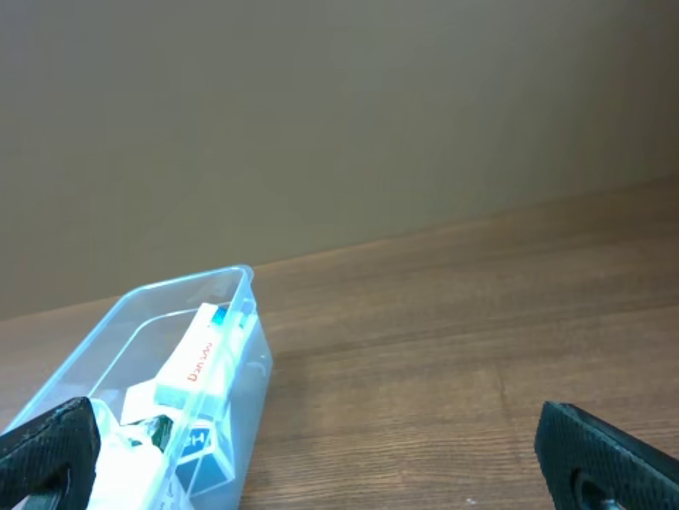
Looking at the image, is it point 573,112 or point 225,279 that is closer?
point 225,279

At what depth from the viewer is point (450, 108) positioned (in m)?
0.550

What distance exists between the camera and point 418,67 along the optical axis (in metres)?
0.530

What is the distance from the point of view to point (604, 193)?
58.2 centimetres

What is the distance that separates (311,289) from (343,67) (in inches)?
10.34

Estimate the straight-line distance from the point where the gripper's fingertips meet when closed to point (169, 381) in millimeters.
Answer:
264

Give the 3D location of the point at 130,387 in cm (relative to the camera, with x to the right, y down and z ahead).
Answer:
(-18.7, 11.8, 40.5)

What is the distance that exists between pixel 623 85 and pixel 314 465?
1.738 feet

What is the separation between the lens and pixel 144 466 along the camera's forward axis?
0.755 ft

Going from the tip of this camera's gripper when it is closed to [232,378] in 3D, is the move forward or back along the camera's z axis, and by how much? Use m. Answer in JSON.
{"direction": "forward", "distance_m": 0.244}

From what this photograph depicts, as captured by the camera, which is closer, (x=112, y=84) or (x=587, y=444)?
(x=587, y=444)

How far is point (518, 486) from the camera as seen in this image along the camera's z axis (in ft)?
0.888

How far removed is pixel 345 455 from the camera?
0.322m

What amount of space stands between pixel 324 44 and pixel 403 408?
1.317 feet

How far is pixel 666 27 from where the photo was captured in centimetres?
50.2

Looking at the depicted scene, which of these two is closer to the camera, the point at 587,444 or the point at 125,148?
the point at 587,444

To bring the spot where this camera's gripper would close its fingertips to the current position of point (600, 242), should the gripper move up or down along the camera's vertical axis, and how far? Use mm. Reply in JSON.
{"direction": "up", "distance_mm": 47}

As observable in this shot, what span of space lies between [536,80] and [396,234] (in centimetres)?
25.0

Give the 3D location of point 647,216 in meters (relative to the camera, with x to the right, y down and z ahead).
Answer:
(0.338, -0.043, 0.507)

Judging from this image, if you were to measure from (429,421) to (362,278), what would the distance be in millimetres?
235

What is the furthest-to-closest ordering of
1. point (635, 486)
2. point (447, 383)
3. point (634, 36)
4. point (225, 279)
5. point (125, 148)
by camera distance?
point (125, 148), point (634, 36), point (225, 279), point (447, 383), point (635, 486)

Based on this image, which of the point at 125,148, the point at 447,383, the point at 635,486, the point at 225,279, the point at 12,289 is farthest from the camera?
the point at 12,289

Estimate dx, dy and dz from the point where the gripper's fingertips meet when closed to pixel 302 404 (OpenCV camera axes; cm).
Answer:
(-2.9, 8.9, 28.6)

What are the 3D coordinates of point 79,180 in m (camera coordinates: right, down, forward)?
(-0.352, -0.101, 0.610)

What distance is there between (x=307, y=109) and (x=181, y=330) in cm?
29.7

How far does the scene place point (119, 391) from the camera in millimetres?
392

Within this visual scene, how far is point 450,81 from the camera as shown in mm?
536
